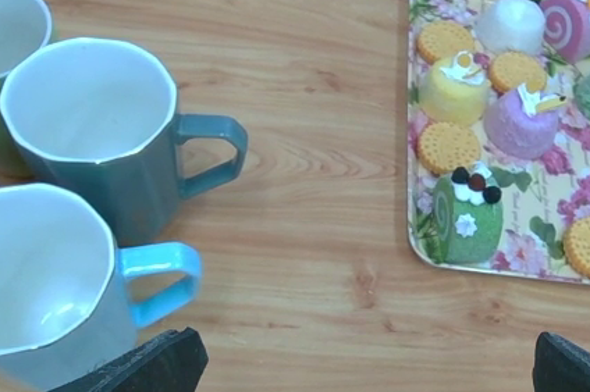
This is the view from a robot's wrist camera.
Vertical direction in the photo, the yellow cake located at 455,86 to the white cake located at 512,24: up.
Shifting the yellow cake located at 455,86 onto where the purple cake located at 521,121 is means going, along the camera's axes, 5 cm right, 3 cm down and 0 cm back.
